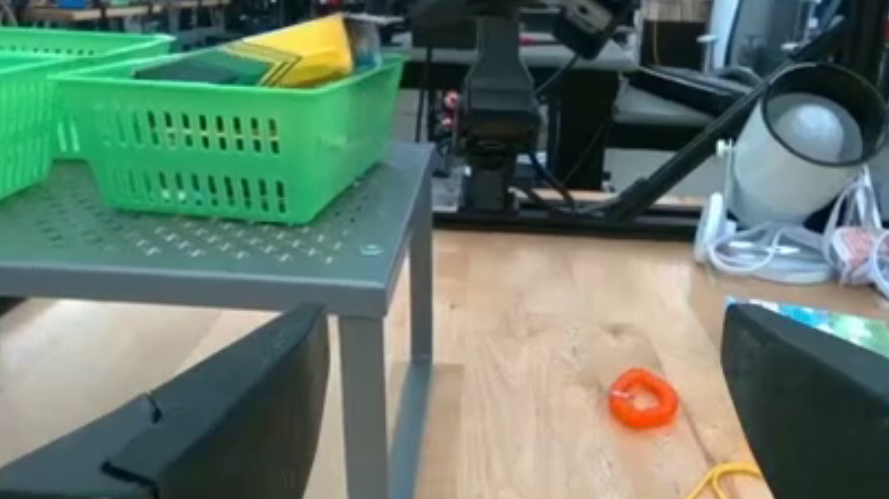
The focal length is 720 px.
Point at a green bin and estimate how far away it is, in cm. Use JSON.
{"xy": [227, 151], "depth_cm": 28.8}
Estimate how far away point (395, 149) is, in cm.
43.1
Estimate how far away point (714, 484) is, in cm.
38.4
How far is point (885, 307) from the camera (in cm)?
61.8
